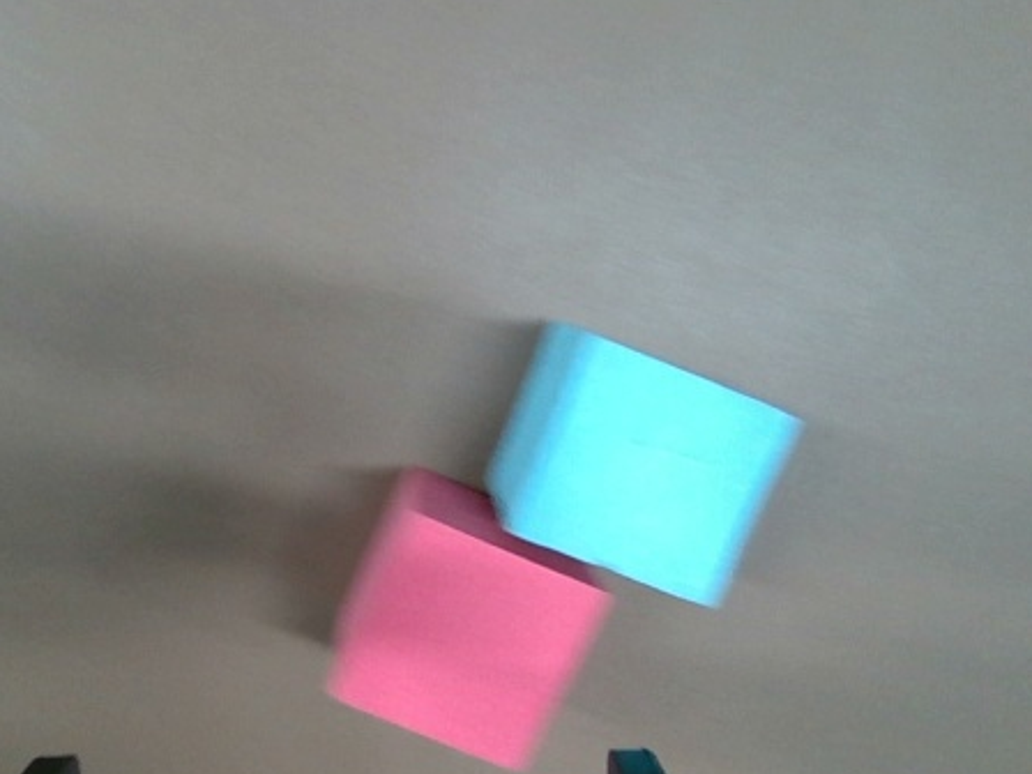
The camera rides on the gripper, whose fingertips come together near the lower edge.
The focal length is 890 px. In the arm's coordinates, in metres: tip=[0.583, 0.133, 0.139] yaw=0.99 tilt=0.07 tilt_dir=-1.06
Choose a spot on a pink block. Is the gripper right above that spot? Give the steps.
Pink block: pixel (471, 625)
Spot straight below the gripper: (373, 602)
Error right in the picture ≈ 0.026 m
Error up in the picture ≈ -0.007 m
Picture right, in the arm's axes = (cos(yaw), sin(yaw)) = (cos(0.99), sin(0.99)) = (0.549, 0.836)
Picture up, in the arm's axes = (-sin(yaw), cos(yaw)) = (-0.836, 0.549)
Move = error right × picture right + error up × picture up = 0.026 × (0.549, 0.836) + (-0.007) × (-0.836, 0.549) = (0.020, 0.018) m
New position = tip + move = (0.583, 0.133) + (0.020, 0.018) = (0.603, 0.151) m
Length of the move = √(0.020² + 0.018²) = 0.027 m
Lined up (within 0.02 m)? 0.027 ≥ 0.02, so no
